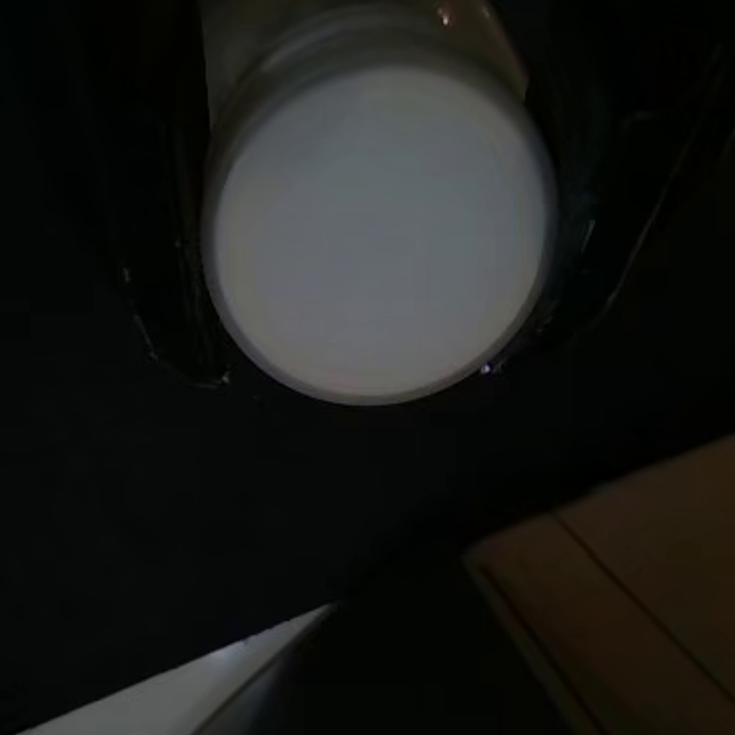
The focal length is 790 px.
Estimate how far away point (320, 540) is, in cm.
70.0
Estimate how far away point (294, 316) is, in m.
0.079
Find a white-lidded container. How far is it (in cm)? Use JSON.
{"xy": [378, 230], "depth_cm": 7.4}
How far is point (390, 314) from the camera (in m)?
0.078
